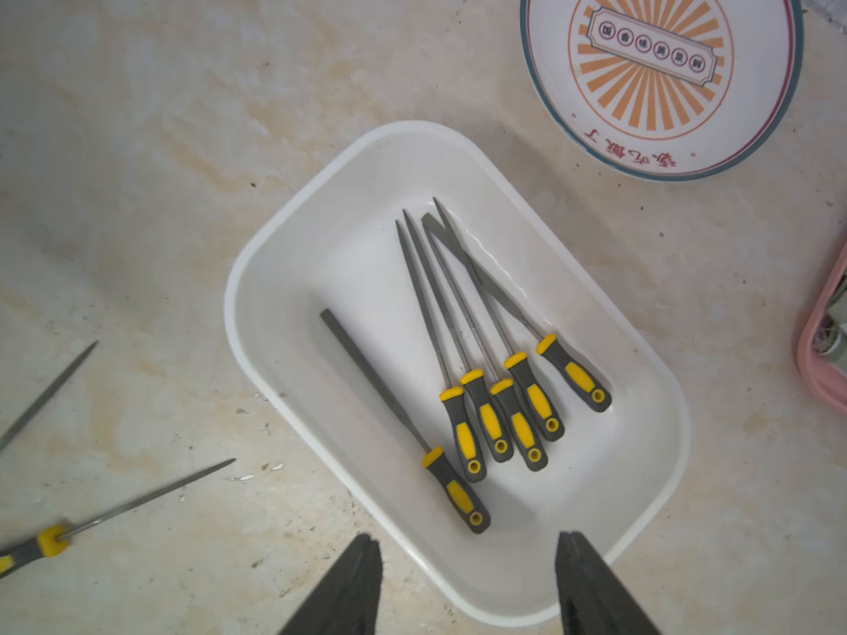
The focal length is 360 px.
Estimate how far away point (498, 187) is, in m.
0.19
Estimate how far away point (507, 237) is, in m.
0.22
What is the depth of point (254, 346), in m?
0.19
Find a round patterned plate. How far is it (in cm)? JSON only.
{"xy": [657, 82], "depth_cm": 25.5}
